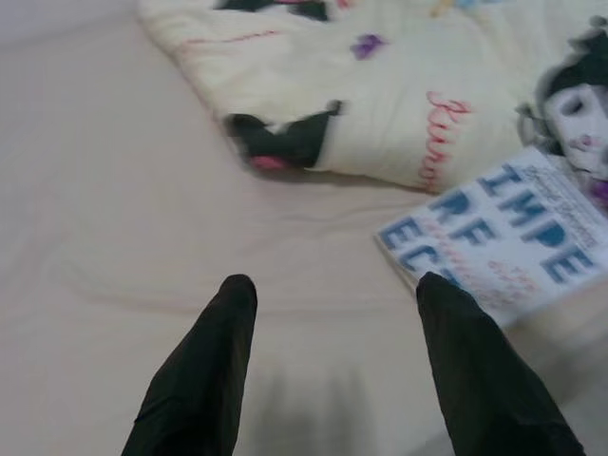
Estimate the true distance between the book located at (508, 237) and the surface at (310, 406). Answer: approx 0.251m
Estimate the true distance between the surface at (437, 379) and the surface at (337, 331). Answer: approx 0.281m
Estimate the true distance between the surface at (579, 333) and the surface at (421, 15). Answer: approx 0.488m
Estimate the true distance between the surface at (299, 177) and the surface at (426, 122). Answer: approx 0.157m
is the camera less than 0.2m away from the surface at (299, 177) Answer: No
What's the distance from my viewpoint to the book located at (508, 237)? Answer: Estimated at 0.385m.
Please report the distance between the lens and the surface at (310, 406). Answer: Depth: 0.332m.
